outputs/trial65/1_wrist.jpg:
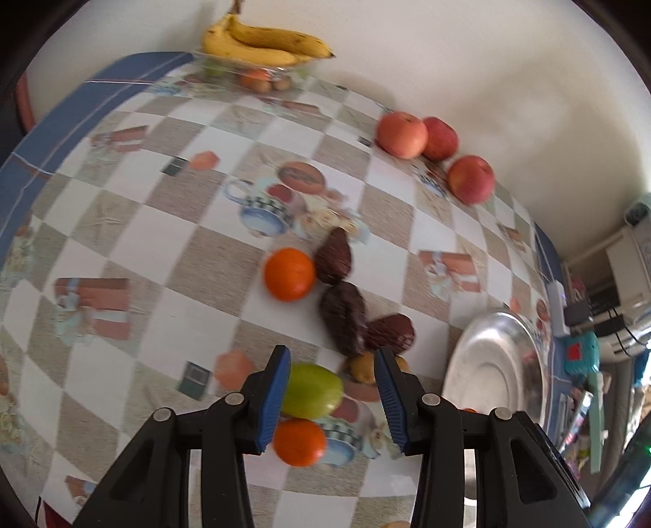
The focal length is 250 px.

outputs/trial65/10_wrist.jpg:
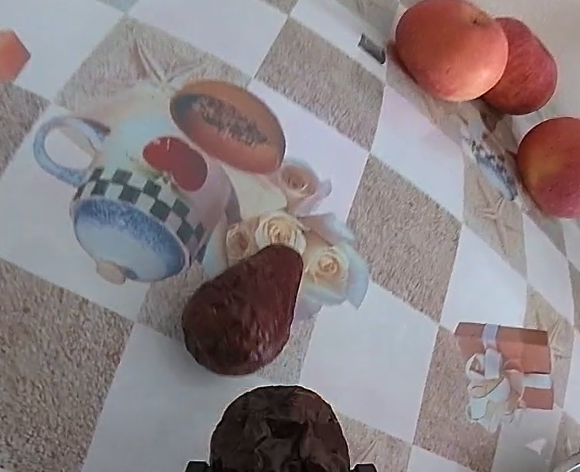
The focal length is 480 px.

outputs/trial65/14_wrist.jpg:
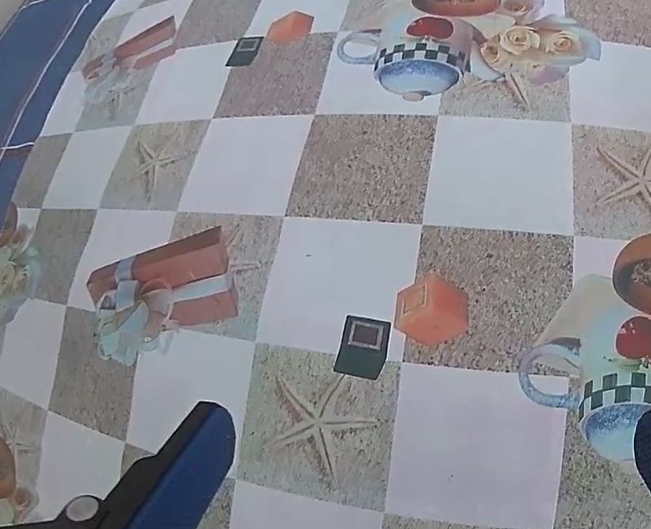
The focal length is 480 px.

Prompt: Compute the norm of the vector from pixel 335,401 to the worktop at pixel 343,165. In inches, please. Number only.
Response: 4.3

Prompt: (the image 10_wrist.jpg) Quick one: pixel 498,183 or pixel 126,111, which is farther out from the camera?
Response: pixel 498,183

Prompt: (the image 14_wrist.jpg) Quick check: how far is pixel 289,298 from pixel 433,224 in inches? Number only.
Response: 2.8

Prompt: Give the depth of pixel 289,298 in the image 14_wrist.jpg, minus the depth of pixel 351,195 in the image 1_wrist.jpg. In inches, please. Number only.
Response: -1.5

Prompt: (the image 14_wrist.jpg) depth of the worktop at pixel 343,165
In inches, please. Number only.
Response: 9.1

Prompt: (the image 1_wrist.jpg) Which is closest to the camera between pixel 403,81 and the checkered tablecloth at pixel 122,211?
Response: checkered tablecloth at pixel 122,211

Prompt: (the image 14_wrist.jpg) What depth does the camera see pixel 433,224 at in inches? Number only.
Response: 8.1

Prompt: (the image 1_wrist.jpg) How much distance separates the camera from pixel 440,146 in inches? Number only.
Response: 12.4

